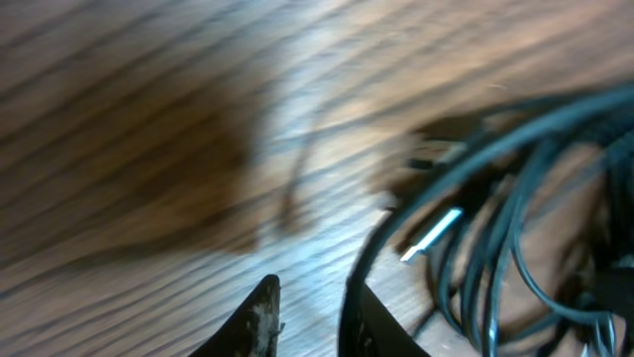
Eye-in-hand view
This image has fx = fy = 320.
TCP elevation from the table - 0.8 inches
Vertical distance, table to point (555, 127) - 0.0 inches
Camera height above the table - 3.7 inches
